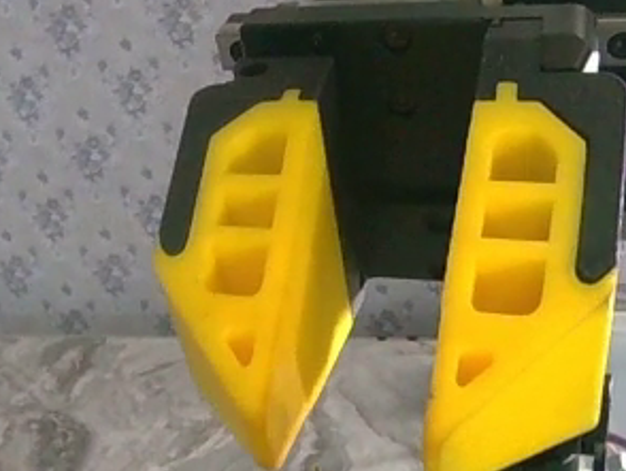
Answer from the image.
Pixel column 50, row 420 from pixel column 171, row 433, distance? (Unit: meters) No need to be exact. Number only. 0.11
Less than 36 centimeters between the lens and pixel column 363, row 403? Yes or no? No
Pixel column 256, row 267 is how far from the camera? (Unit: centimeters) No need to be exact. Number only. 14
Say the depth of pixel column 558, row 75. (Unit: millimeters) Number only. 147
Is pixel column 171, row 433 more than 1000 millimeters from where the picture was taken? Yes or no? No
